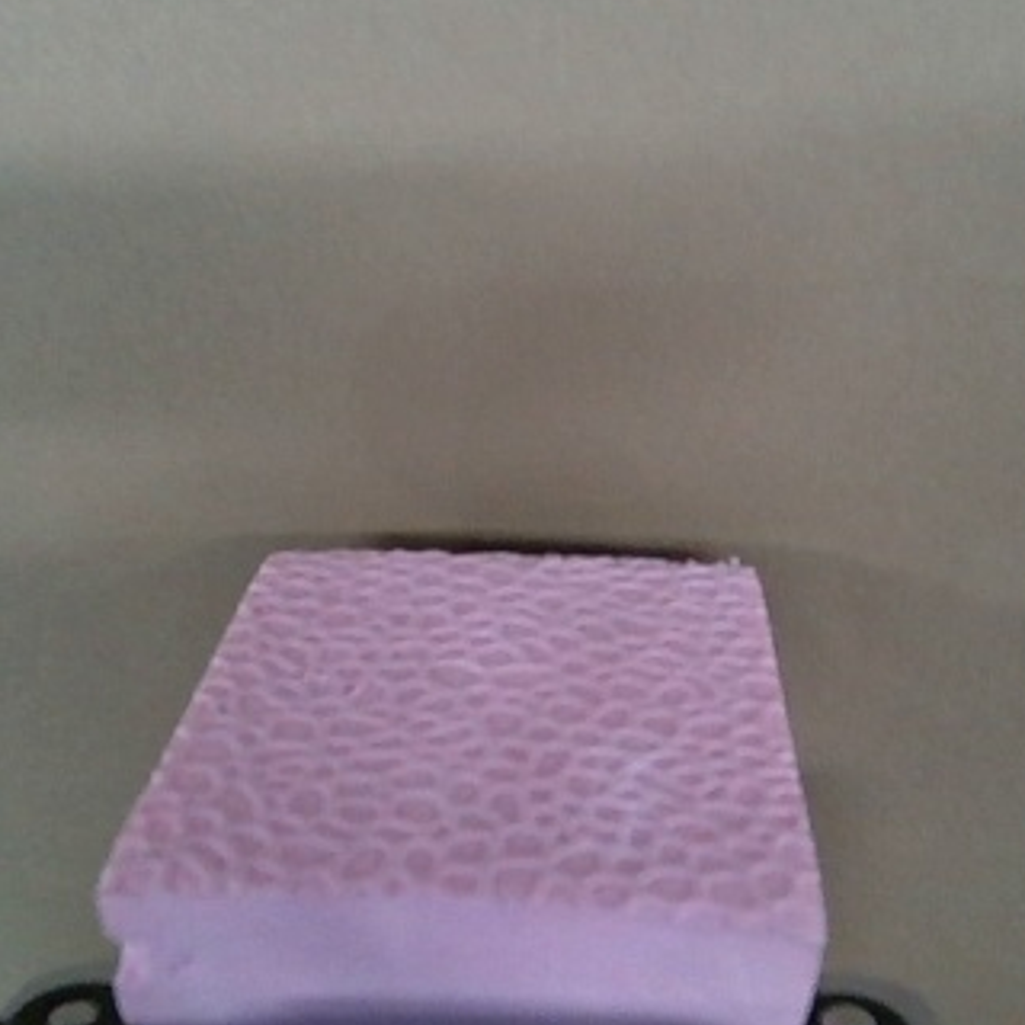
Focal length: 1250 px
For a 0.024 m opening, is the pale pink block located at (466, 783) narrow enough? no
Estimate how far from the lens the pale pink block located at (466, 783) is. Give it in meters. 0.112
